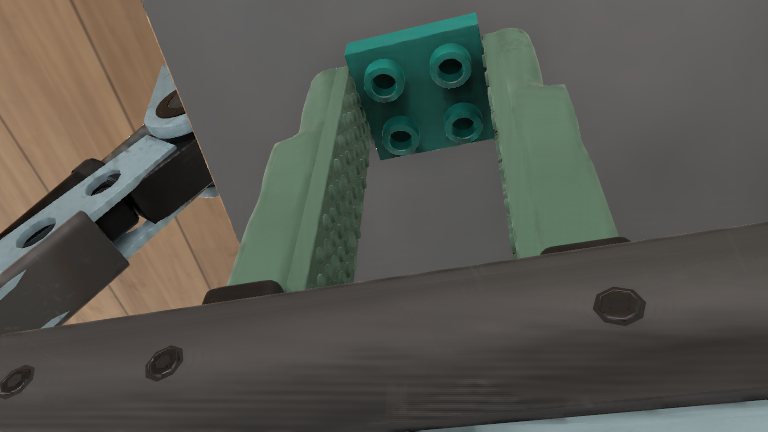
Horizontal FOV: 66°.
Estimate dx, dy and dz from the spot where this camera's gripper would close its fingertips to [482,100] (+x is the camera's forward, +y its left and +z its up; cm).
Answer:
(-0.3, -1.4, -0.4)

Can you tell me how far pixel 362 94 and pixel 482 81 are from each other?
2.9cm

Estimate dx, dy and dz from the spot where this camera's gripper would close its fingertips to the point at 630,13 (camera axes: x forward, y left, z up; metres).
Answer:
(0.037, -0.067, 0.030)

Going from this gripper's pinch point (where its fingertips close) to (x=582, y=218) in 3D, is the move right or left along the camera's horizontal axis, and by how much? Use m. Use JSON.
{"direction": "right", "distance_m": 0.019}

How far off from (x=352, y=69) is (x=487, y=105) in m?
0.03

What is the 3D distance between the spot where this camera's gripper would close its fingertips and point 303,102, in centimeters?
7.5

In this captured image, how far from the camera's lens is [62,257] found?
473mm

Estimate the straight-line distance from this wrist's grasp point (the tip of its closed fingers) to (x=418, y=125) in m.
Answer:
0.01

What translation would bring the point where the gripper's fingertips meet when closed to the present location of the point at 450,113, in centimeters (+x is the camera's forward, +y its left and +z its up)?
(-0.4, -0.6, -0.8)

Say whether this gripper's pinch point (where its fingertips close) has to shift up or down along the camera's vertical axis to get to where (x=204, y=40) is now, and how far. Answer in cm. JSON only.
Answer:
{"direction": "up", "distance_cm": 2.6}

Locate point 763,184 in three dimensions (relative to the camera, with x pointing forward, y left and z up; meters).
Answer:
(0.227, -0.145, 0.012)

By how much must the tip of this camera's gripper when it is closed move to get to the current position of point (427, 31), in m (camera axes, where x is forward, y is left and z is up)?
(-0.012, 0.000, 0.010)

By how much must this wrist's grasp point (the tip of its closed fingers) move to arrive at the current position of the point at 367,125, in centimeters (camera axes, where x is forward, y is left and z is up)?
(0.2, 1.4, -1.0)

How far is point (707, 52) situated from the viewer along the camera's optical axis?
193 millimetres

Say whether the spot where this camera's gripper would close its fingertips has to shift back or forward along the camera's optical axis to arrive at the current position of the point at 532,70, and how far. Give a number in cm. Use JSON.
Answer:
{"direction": "back", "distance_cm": 2.7}

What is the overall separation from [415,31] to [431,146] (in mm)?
31

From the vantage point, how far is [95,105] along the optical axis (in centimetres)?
108.7

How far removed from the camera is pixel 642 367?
0.05m

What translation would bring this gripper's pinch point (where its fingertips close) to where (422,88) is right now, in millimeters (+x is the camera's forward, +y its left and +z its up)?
(-4, 1, -2)

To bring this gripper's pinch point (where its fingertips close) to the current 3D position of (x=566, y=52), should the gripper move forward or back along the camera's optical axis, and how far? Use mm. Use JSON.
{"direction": "forward", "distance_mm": 46}
